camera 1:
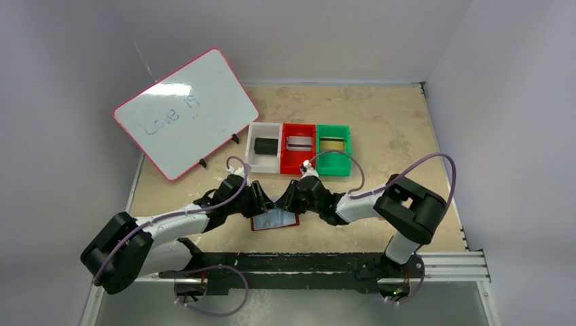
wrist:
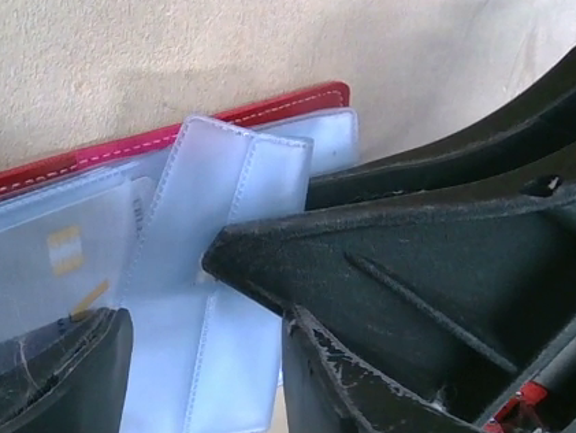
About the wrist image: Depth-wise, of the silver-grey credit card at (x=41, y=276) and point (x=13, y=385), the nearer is point (x=13, y=385).
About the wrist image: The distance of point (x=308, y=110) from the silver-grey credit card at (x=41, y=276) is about 0.10 m.
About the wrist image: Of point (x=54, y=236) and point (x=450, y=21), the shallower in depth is point (x=54, y=236).
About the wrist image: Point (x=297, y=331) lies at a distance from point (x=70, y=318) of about 0.06 m.
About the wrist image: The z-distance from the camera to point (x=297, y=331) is 0.12 m.
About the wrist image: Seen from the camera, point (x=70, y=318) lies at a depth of 0.14 m.
